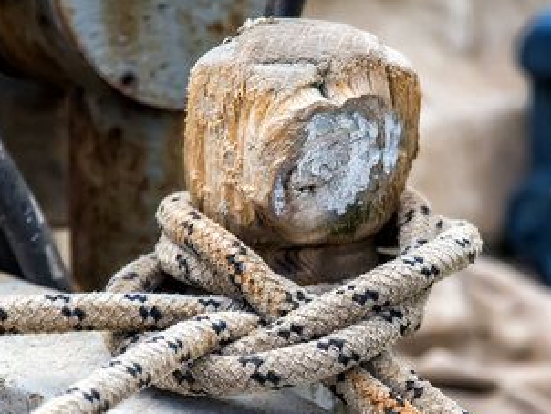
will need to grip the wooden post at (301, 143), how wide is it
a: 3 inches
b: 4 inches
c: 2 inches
b
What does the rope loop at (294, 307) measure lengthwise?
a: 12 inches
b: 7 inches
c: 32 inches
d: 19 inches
b
